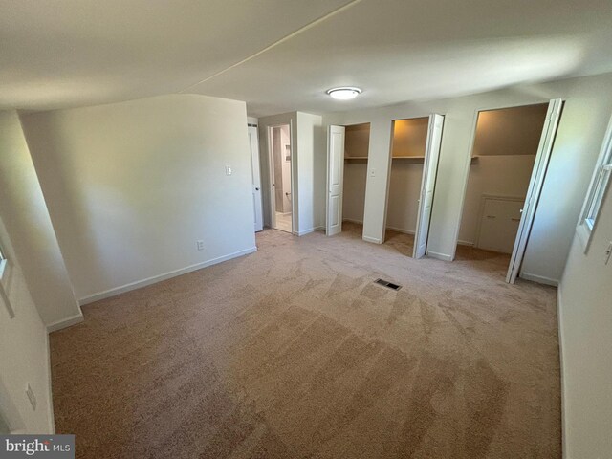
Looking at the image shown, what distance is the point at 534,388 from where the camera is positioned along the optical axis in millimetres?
1654

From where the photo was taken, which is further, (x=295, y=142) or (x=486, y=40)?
(x=295, y=142)

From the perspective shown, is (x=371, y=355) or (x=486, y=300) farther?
(x=486, y=300)

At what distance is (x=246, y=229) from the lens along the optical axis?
3.85m

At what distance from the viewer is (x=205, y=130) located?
311 cm

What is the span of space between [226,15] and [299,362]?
205 centimetres

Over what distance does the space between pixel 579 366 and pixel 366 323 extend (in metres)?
1.34

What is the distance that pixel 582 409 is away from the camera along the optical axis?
121 cm

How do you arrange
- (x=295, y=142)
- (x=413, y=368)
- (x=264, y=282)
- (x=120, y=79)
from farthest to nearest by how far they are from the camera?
(x=295, y=142) → (x=264, y=282) → (x=413, y=368) → (x=120, y=79)

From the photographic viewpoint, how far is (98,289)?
2.70 meters

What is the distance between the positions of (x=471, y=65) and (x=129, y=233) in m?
3.69

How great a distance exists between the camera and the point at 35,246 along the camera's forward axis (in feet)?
6.80

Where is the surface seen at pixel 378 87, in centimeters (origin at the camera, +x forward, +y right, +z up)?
(262, 77, 151)

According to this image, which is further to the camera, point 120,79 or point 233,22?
point 120,79

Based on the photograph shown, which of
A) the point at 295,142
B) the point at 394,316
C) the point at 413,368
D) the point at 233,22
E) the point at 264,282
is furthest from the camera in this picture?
the point at 295,142

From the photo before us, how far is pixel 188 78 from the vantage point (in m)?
1.93

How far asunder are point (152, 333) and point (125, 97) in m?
2.12

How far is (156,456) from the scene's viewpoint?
130 centimetres

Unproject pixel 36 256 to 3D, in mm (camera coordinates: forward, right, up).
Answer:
(2090, -2290, -232)

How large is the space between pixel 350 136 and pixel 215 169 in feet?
10.7

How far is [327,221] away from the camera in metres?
4.79

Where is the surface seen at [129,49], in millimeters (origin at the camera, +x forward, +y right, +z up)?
(988, -710, 725)

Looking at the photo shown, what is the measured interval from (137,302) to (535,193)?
14.7ft
